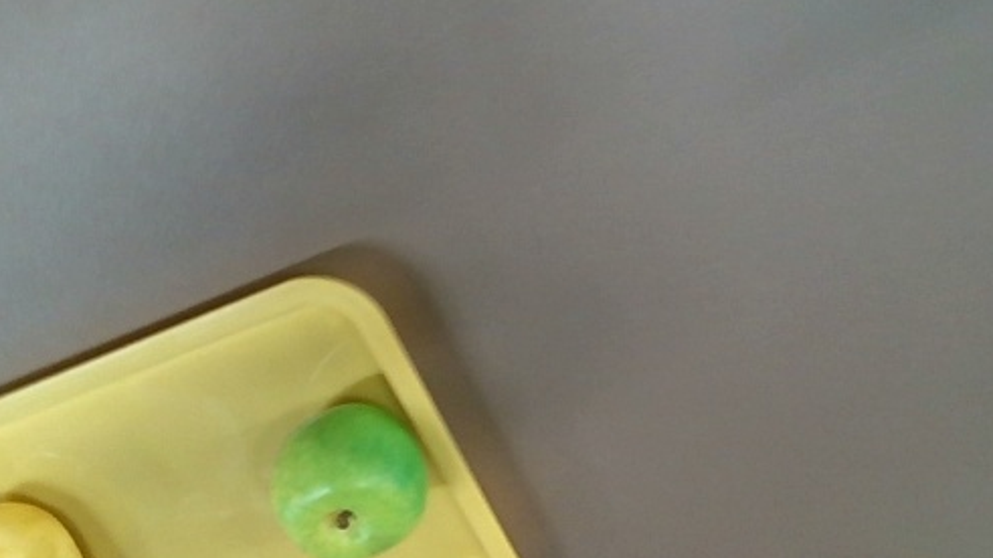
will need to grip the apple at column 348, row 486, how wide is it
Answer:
79 mm.
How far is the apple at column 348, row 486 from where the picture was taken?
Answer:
393 mm.
